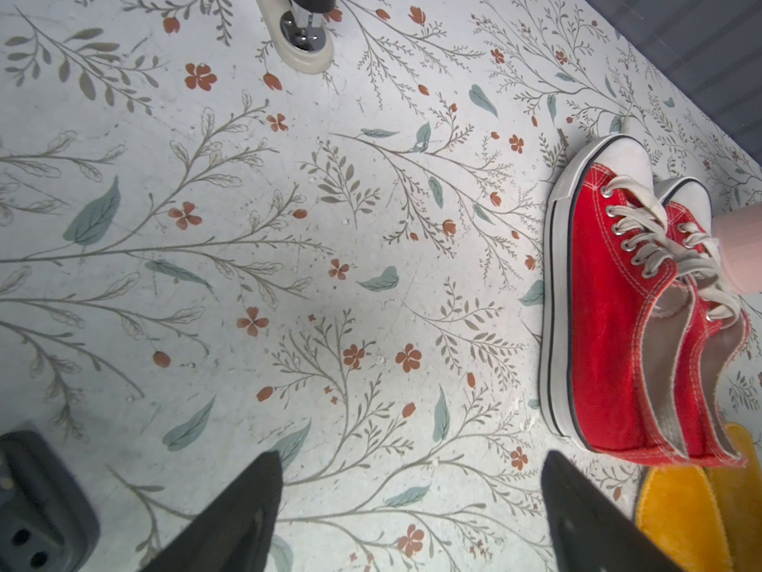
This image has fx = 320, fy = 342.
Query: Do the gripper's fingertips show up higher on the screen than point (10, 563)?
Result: yes
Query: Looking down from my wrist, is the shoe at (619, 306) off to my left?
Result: no
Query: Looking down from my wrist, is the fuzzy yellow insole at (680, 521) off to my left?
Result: no
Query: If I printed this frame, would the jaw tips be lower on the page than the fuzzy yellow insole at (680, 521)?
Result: no
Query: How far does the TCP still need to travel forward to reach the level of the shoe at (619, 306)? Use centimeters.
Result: 12.2
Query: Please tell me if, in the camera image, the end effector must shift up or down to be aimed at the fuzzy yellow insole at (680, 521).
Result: down
